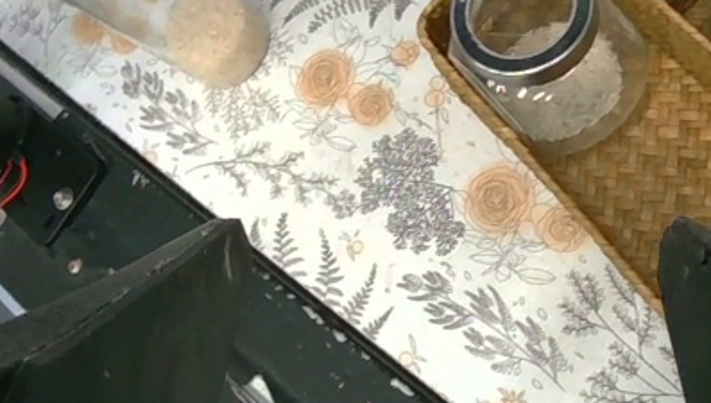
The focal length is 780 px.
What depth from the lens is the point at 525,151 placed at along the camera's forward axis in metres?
0.38

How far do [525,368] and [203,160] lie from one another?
0.838 ft

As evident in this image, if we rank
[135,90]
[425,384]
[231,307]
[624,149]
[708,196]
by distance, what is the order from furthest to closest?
1. [135,90]
2. [425,384]
3. [624,149]
4. [708,196]
5. [231,307]

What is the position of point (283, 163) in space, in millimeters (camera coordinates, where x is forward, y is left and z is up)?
(508, 45, 25)

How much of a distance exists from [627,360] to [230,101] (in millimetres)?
307

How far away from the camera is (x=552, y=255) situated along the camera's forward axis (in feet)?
1.38

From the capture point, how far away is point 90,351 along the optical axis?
0.09 m

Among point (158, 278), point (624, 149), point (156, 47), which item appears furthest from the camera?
point (156, 47)

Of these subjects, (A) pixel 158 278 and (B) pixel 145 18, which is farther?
(B) pixel 145 18

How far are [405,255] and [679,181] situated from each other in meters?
0.16

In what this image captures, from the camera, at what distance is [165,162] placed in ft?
1.80

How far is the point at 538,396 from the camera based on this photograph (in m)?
0.41

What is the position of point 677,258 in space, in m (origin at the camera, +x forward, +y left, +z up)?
(0.131, -0.057, -0.010)

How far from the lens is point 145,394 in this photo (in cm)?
10.9

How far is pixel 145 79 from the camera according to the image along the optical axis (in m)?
0.57

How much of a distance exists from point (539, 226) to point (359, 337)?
0.420 feet

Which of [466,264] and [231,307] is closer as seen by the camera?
[231,307]

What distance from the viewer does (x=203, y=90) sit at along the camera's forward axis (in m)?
0.55

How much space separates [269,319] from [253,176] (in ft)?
0.31

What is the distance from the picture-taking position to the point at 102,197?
56.1 centimetres

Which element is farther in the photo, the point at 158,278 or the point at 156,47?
the point at 156,47

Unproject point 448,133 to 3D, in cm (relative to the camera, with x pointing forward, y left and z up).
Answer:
(46.4, -5.7, 4.1)

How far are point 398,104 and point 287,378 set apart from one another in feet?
0.58
